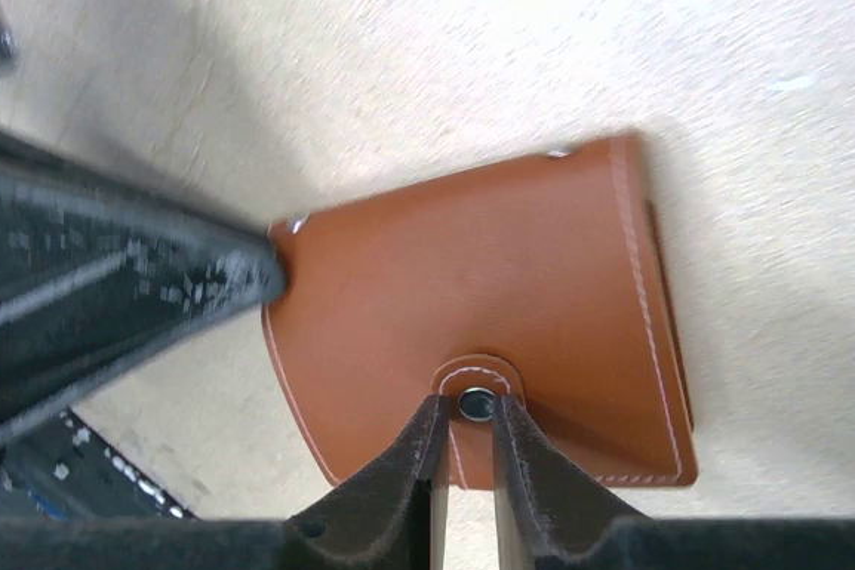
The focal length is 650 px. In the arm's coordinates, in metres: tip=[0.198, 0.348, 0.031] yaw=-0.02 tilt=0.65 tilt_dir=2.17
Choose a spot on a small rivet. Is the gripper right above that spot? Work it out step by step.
Small rivet: pixel (479, 397)
Spot straight below the gripper: (473, 402)
Error right in the picture ≈ 0.002 m
Error up in the picture ≈ 0.001 m
Picture right, in the arm's axes = (cos(yaw), sin(yaw)) = (cos(-0.02), sin(-0.02)) = (1.000, -0.020)
Picture up, in the arm's axes = (-sin(yaw), cos(yaw)) = (0.020, 1.000)
Move = error right × picture right + error up × picture up = 0.002 × (1.000, -0.020) + 0.001 × (0.020, 1.000) = (0.002, 0.001) m
Goal = tip + move = (0.198, 0.348) + (0.002, 0.001) = (0.200, 0.349) m
Length of the move = √(0.002² + 0.001²) = 0.002 m
Lined up (within 0.02 m)? 0.002 < 0.02, so yes
